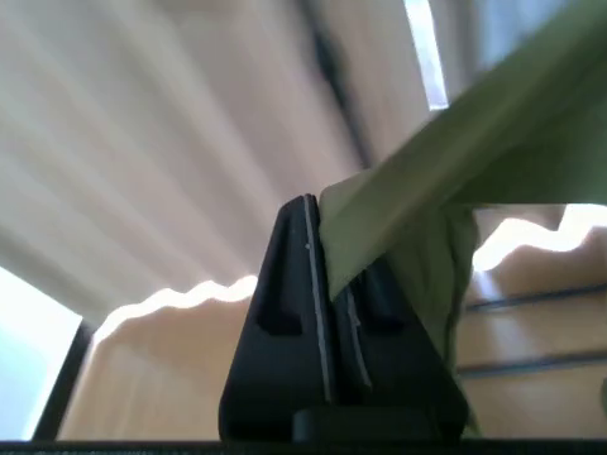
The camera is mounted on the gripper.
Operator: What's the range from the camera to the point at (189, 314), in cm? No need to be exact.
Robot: Roughly 143 cm from the viewpoint.
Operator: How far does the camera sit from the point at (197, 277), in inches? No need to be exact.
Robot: The depth is 53 in.
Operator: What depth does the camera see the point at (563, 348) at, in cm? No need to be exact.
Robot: Around 93 cm.
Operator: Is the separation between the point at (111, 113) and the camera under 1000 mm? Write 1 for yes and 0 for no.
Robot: 1
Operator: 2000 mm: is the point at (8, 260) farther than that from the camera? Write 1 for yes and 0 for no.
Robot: 0
